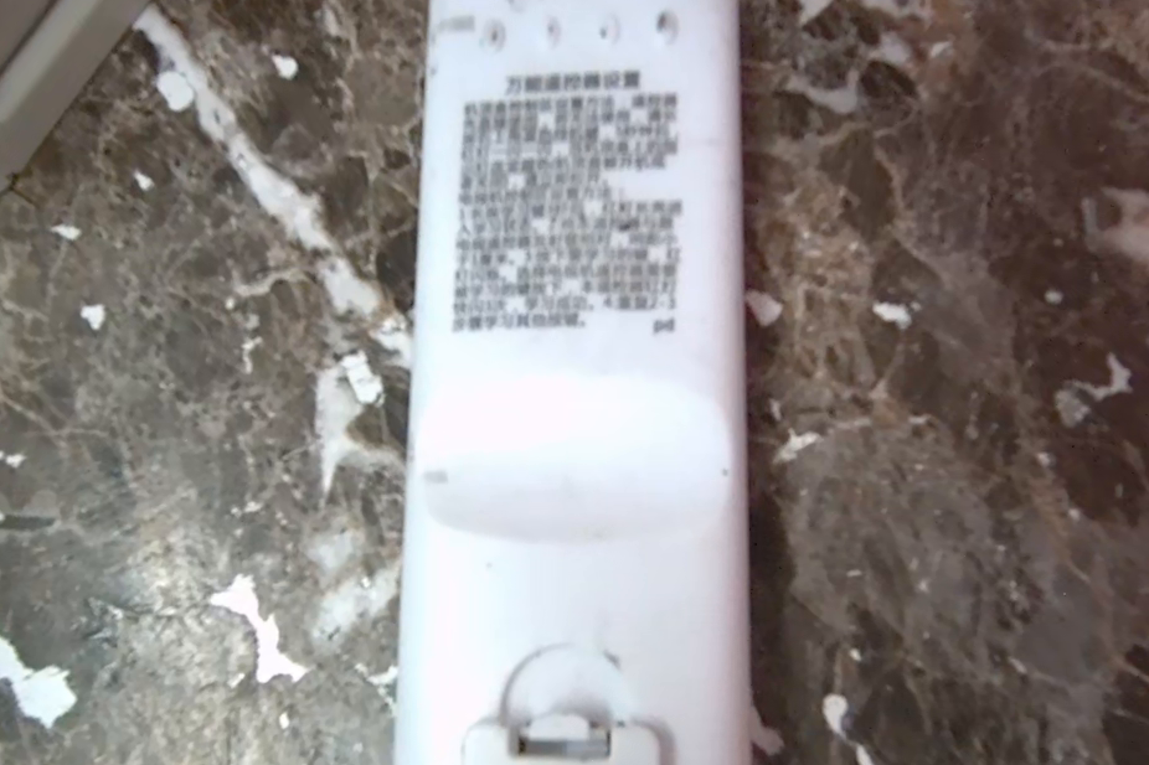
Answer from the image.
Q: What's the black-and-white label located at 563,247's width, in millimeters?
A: Roughly 32 mm
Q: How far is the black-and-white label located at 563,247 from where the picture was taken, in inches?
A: Roughly 4.7 in
